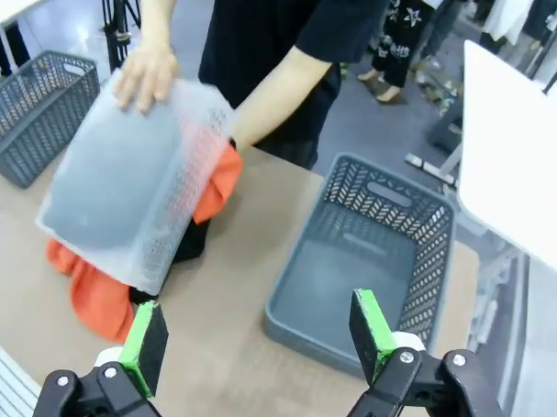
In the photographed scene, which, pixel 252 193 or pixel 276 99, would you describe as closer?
pixel 276 99

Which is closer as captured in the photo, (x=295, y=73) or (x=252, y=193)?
(x=295, y=73)

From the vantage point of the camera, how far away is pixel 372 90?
236.9 cm

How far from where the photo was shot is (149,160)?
1.314 ft

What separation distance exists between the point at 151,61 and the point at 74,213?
0.234 metres

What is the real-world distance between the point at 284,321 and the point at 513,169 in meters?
0.819

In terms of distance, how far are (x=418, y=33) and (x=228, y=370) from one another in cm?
228.3

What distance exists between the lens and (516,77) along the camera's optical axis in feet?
4.037

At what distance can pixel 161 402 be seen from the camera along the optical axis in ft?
1.318

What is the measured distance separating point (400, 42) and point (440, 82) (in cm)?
69.3

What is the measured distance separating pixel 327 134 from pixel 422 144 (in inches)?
27.29

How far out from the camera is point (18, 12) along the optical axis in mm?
1052

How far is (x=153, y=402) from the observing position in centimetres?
40.0

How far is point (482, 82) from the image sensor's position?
3.566 feet

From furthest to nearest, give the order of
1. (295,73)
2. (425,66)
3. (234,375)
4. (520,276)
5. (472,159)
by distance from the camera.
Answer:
(425,66)
(520,276)
(472,159)
(295,73)
(234,375)

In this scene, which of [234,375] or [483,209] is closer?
[234,375]

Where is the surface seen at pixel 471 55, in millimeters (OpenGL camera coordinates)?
(869, 695, -1221)

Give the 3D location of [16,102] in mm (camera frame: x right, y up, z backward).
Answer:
(-637, 265, -604)

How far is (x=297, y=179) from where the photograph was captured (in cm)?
64.9

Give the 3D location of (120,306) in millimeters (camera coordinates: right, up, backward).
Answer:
(-231, -143, -437)

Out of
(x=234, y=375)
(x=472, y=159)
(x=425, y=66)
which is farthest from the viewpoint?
(x=425, y=66)

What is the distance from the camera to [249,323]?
487mm

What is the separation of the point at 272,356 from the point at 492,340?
1.546 meters
